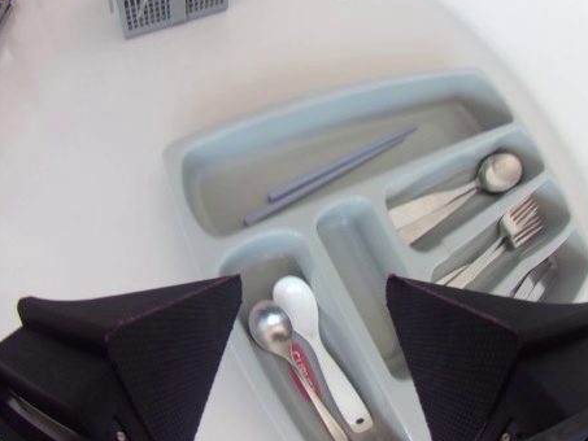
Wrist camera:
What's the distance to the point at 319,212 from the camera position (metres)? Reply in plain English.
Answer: Maybe 0.185 m.
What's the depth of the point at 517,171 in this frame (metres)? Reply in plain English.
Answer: I'd estimate 0.257 m.
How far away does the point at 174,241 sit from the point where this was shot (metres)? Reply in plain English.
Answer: It's roughly 0.205 m from the lens.
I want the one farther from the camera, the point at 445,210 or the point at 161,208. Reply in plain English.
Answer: The point at 445,210 is further.
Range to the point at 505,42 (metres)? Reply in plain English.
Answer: It's roughly 0.384 m from the lens.
